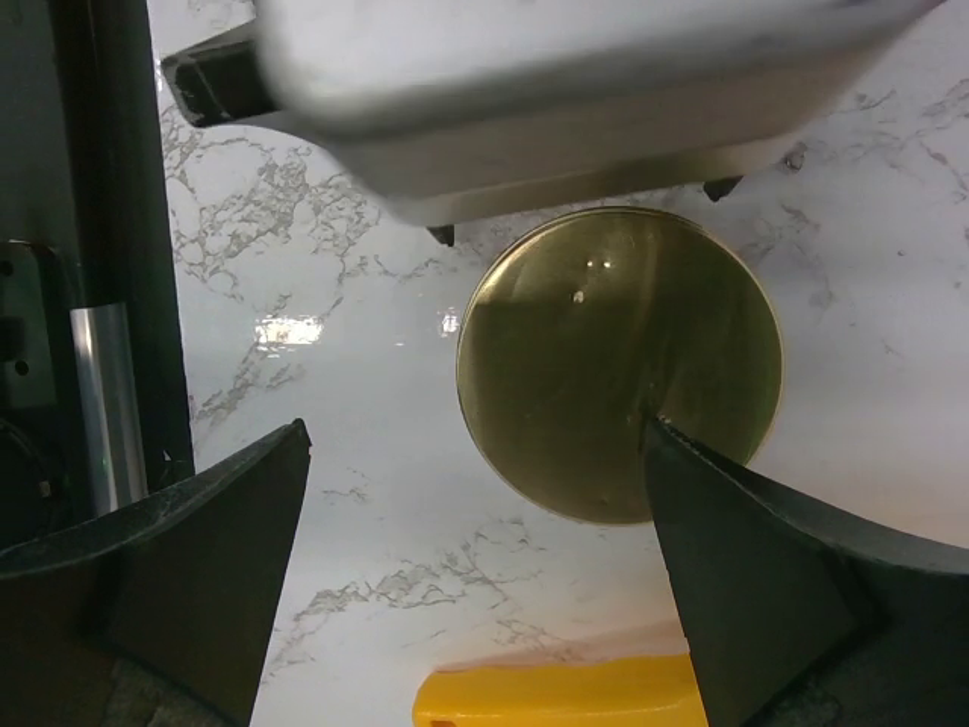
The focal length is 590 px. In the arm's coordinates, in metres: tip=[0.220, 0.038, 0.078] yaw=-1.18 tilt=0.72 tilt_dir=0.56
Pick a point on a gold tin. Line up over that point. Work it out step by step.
Gold tin: pixel (616, 317)
Spot straight below the gripper: (479, 436)
Error right in the image ~ 0.035 m
Error up in the image ~ 0.032 m
Image right, in the arm's axes = (cos(yaw), sin(yaw)) = (cos(-1.18), sin(-1.18)) = (0.381, -0.925)
Image up, in the arm's axes = (-sin(yaw), cos(yaw)) = (0.925, 0.381)
Move = error right * image right + error up * image up = 0.035 * (0.381, -0.925) + 0.032 * (0.925, 0.381) = (0.043, -0.020) m
Target = tip + move = (0.220, 0.038) + (0.043, -0.020) = (0.263, 0.018) m
Length of the move = sqrt(0.043**2 + (-0.020)**2) = 0.047 m
Lined up before the move (within 0.02 m)? 0.047 >= 0.02, so no
